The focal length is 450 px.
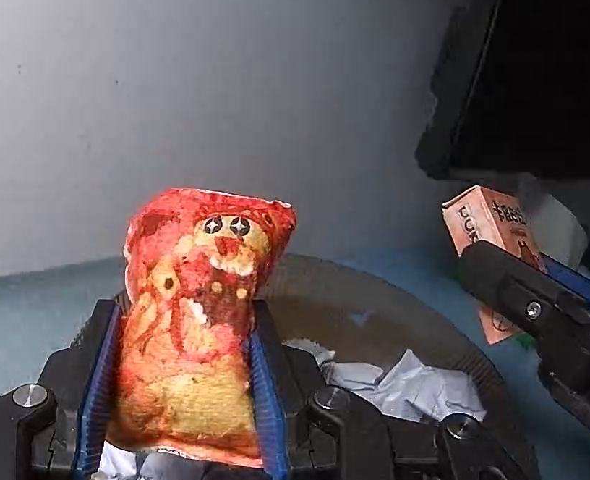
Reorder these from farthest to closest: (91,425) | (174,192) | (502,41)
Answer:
(502,41), (174,192), (91,425)

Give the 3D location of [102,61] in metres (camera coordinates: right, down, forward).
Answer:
(-0.102, -0.097, 0.211)

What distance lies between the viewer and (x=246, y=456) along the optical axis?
96mm

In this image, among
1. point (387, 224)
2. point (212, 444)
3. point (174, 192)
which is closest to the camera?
point (212, 444)

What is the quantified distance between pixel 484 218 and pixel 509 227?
13mm

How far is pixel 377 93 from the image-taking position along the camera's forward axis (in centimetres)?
34.7

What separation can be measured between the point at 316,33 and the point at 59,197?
0.201 m

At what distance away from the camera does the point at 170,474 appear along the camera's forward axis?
14.3cm

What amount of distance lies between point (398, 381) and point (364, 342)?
0.208ft

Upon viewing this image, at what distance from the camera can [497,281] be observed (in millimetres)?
135

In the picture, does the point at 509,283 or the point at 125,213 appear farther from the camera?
the point at 125,213

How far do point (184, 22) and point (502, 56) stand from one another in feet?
0.632

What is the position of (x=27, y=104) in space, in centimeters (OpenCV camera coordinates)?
(-14.1, -7.3, 19.9)

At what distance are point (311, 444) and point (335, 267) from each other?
235 millimetres

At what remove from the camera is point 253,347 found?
0.104m

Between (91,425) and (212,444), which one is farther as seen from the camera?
(212,444)

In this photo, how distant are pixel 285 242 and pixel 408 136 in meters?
0.305

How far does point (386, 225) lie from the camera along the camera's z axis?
47.1cm

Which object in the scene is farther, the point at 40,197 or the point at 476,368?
the point at 476,368

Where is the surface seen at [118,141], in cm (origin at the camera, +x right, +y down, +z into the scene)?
(-10.4, -5.9, 24.6)

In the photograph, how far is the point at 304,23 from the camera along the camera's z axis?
10.62 inches

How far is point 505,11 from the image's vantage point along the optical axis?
0.215 m

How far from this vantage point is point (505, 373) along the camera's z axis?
39.7 centimetres
